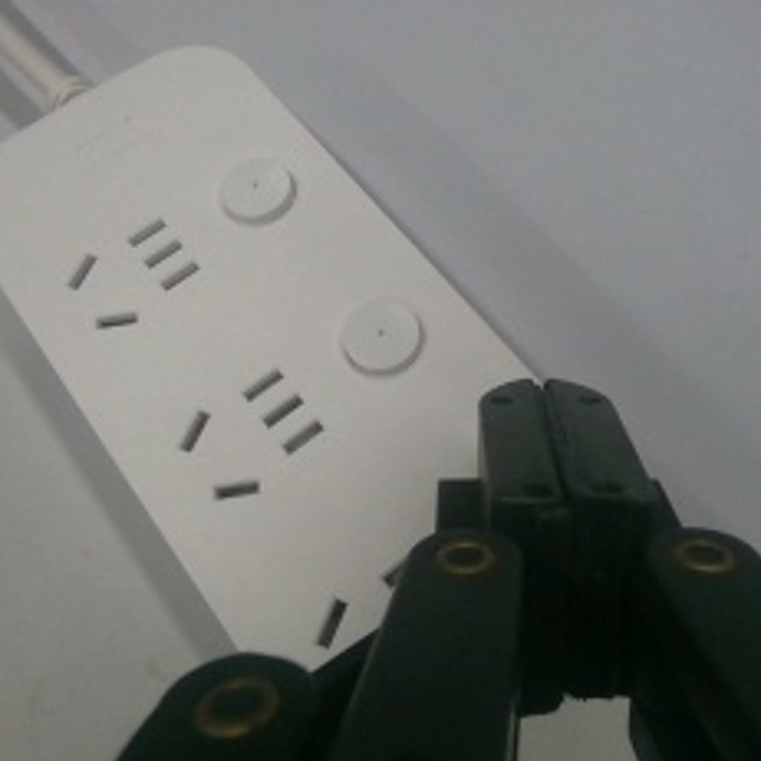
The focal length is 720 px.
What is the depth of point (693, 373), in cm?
16.1
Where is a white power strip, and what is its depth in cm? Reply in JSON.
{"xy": [209, 331], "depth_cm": 13.2}
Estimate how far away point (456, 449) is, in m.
0.123
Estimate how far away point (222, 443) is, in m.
0.125
